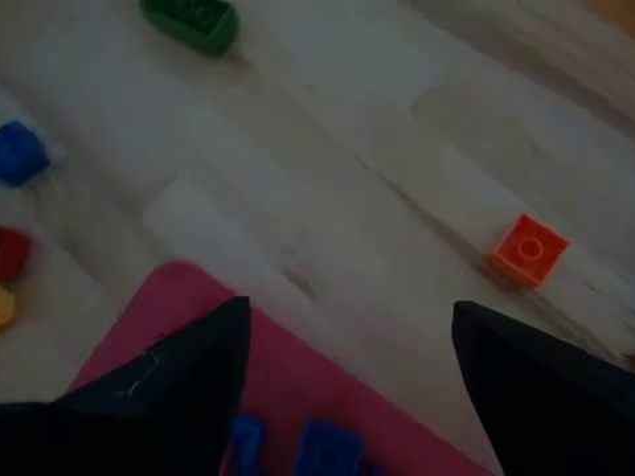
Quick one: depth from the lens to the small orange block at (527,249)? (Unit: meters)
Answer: 0.248 meters
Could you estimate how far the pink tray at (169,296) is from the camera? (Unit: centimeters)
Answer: 21.3 centimeters
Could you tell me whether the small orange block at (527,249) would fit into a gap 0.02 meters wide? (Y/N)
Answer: N
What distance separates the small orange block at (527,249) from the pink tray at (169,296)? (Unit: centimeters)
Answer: 19.9 centimeters
